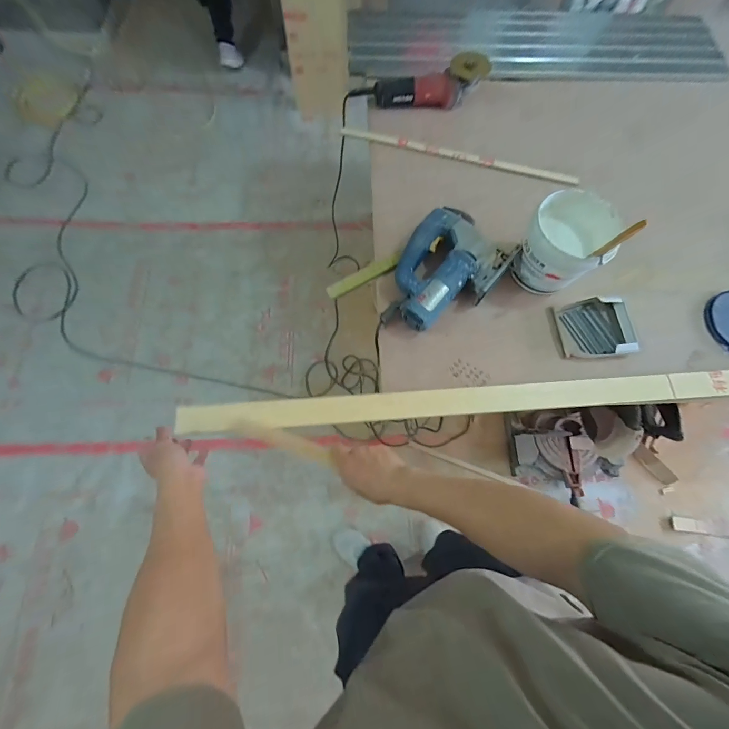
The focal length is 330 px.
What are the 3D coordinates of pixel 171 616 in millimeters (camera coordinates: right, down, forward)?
(-196, 257, 337)

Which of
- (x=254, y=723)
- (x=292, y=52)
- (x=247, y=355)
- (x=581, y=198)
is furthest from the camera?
(x=292, y=52)

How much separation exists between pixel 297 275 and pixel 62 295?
1.07 metres

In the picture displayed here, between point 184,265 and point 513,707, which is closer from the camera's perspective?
point 513,707

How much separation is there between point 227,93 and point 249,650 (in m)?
2.81

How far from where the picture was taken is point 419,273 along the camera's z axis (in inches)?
28.76

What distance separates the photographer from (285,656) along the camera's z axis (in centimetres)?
108.7

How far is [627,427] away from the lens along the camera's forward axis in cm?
101.5

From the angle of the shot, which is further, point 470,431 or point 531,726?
point 470,431

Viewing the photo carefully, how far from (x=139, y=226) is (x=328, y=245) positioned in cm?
97.6

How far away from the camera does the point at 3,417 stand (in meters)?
1.32

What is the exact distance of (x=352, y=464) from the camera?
0.51m

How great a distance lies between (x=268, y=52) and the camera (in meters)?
1.92

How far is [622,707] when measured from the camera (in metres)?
0.18

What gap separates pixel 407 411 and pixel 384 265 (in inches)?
12.60

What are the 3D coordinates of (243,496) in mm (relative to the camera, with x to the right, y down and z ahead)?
(-460, 499, 1255)

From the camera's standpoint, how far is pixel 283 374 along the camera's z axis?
4.712ft

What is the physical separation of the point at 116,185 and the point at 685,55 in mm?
2360

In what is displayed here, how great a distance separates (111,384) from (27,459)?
1.289 ft

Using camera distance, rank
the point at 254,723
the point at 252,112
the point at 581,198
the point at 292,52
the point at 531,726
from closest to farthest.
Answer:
the point at 531,726, the point at 581,198, the point at 254,723, the point at 292,52, the point at 252,112

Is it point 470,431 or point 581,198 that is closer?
point 581,198

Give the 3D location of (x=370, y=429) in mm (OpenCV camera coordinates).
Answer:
(25, 266, 1355)

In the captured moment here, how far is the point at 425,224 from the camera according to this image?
2.320 feet
